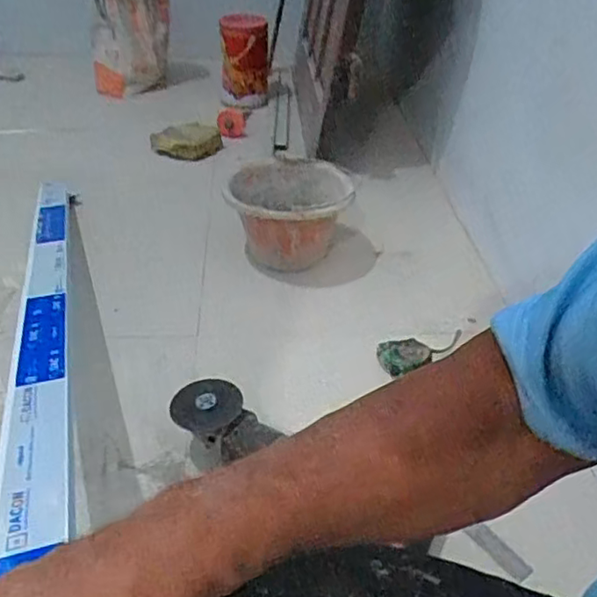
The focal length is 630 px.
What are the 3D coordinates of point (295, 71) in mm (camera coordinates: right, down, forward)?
(-10, -713, 1966)

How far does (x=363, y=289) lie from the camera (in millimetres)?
1292

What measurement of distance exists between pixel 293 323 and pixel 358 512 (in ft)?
2.922

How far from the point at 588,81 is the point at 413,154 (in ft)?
1.825

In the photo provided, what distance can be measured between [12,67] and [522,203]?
5.364ft

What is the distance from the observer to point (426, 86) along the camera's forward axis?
1.484 meters

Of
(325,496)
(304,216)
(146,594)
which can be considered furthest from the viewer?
(304,216)

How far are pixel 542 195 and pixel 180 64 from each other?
110.2 centimetres

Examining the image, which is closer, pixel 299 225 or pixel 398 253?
pixel 299 225

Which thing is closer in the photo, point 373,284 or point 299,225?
point 299,225

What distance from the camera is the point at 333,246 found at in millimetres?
1254

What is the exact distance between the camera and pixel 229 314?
115.4 cm

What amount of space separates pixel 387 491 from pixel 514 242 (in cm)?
99.6

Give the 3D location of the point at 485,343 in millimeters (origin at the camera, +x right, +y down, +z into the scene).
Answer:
(117, 28, 392)

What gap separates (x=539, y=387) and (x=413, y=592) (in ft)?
0.469

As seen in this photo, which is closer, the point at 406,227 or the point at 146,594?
the point at 146,594

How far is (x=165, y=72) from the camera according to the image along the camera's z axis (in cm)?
179.1

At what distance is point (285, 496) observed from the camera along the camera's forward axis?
1.025ft

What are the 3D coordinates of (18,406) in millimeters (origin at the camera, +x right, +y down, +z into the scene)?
(-279, 107, 624)

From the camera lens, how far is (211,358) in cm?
114.1

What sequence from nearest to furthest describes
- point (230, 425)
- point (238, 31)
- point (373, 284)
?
point (230, 425)
point (373, 284)
point (238, 31)

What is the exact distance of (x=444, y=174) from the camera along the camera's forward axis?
1552mm

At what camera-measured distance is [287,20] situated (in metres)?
1.921
